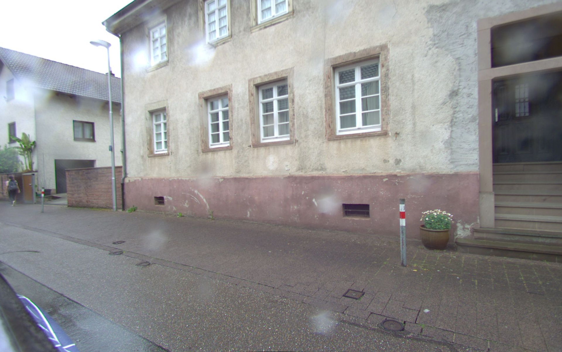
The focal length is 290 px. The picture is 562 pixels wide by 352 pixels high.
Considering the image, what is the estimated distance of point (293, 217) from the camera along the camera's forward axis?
686 centimetres

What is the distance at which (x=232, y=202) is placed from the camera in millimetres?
7965

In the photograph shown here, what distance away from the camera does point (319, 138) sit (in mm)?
6483

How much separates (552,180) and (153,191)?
10.4 m

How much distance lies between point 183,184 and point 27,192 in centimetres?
1293

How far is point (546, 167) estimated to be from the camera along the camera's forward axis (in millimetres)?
5600

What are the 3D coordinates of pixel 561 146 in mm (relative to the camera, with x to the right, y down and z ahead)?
(5493, -536, 5628)

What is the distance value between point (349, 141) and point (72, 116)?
20.1 m

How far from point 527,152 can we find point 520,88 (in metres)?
1.31

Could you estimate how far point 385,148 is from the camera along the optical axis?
18.6 feet

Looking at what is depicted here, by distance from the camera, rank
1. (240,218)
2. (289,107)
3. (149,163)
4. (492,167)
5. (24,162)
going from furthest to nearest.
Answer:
(24,162)
(149,163)
(240,218)
(289,107)
(492,167)

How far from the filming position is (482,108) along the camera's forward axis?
4783 millimetres

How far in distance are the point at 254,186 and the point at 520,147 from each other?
5.83 metres

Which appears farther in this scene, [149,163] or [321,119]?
[149,163]

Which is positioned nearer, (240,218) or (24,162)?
(240,218)

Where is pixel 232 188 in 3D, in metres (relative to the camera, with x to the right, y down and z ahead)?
(-1.21, 0.36, 7.93)

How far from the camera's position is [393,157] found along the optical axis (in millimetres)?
5605

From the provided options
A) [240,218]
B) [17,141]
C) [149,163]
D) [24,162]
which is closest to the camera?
[240,218]

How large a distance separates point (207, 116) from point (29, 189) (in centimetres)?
1374

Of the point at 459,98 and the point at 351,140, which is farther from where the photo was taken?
the point at 351,140

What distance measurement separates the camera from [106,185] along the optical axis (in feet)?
39.3

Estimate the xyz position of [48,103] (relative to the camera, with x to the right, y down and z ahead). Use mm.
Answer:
(-14106, -4265, 18058)

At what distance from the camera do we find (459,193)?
4959 mm
